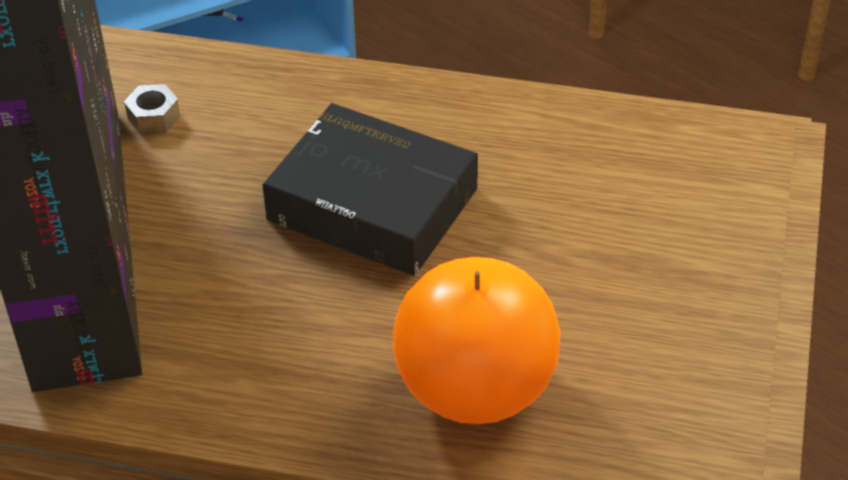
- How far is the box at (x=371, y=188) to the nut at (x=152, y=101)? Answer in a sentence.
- They're about 16.0 cm apart.
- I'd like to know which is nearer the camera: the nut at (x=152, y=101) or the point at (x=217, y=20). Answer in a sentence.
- The nut at (x=152, y=101) is the nearer one.
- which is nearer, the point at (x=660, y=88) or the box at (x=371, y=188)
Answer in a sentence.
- I'd say the box at (x=371, y=188).
